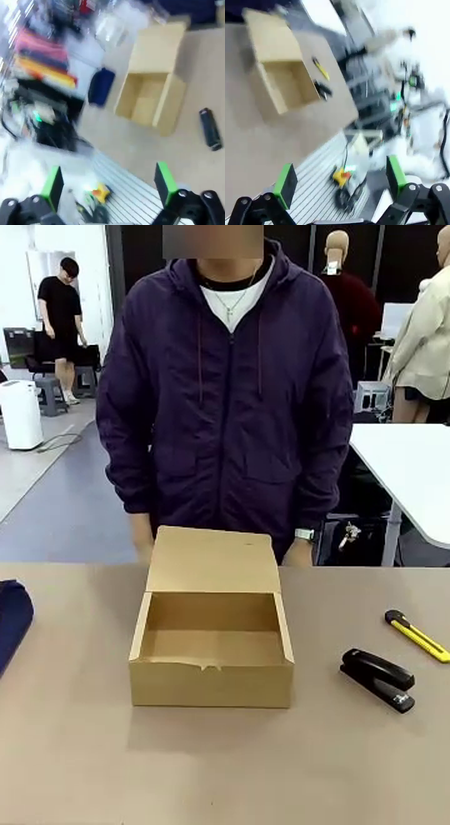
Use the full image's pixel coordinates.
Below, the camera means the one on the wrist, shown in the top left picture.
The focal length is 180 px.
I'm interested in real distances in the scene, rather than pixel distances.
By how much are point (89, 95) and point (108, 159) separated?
392mm

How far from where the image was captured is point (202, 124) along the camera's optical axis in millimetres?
439

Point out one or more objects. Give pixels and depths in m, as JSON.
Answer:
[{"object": "box", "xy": [156, 48], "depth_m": 0.609}]

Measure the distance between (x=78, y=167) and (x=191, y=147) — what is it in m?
1.980

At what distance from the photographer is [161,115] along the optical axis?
1.695 ft

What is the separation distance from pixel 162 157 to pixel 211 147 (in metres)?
0.184

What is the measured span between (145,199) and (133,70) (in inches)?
22.01

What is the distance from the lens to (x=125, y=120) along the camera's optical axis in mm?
788

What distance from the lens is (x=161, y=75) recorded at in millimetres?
599

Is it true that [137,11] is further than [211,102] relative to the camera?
Yes

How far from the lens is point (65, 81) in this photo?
6.609 feet

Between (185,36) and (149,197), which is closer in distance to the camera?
(185,36)

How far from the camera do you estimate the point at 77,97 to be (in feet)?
7.242

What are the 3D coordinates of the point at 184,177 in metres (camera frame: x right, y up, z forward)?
(0.221, -0.194, 0.479)

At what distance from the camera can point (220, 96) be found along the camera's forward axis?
45.9 cm

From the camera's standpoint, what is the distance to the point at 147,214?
677 millimetres

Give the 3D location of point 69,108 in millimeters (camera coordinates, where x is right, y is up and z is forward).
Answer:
(-534, 47, 2152)

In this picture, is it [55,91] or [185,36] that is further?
[55,91]
